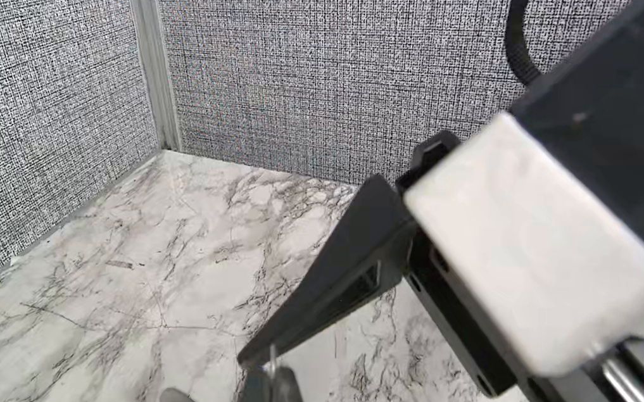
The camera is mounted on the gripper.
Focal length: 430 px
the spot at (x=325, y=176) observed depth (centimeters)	82.1
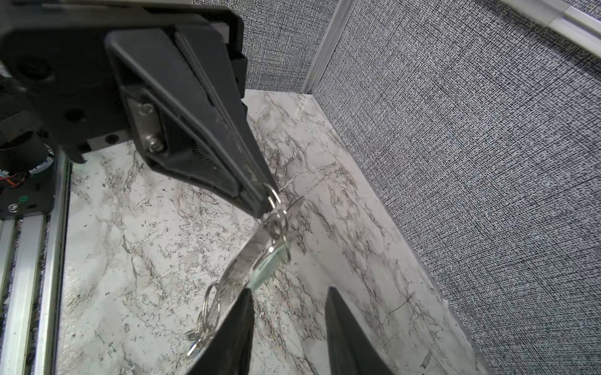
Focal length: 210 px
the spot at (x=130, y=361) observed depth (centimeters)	28.1
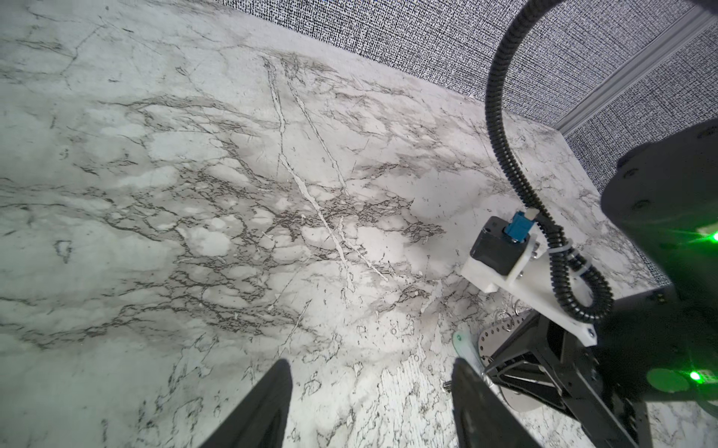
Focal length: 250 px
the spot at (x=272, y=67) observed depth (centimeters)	32.6
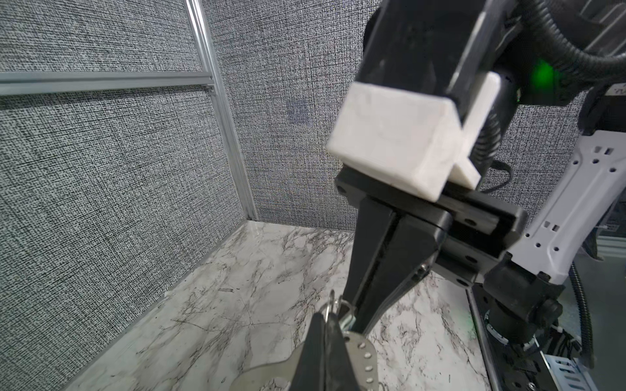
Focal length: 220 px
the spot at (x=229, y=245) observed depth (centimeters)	71.5
